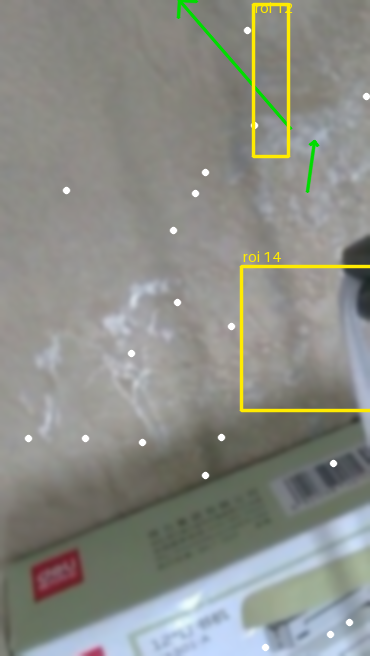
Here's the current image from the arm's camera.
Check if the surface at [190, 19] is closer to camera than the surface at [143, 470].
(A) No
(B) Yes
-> (B) Yes
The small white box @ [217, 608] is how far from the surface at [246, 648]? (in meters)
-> 0.017 meters.
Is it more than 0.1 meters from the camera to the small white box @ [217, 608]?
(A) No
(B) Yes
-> (B) Yes
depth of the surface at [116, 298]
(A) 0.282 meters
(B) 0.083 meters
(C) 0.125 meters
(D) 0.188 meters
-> (D) 0.188 meters
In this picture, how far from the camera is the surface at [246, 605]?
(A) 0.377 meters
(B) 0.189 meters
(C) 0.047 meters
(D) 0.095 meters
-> (B) 0.189 meters
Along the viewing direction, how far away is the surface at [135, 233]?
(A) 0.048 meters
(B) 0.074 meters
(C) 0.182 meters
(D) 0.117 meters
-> (C) 0.182 meters
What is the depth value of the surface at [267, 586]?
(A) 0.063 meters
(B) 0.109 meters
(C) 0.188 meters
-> (C) 0.188 meters
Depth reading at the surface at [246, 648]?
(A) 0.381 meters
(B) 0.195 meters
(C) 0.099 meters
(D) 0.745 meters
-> (B) 0.195 meters
